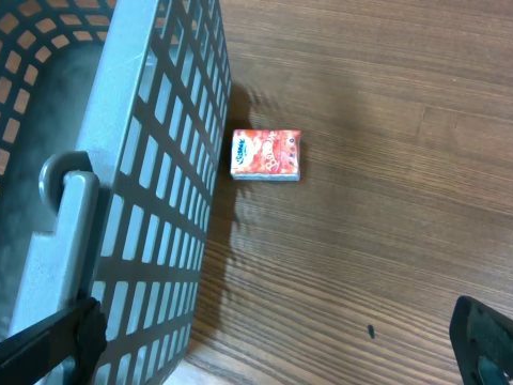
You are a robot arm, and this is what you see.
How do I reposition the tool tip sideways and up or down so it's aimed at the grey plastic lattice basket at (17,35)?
I'd say 28.0 cm left and 6.2 cm up.
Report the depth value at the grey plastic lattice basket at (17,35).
It's roughly 36.7 cm from the lens.
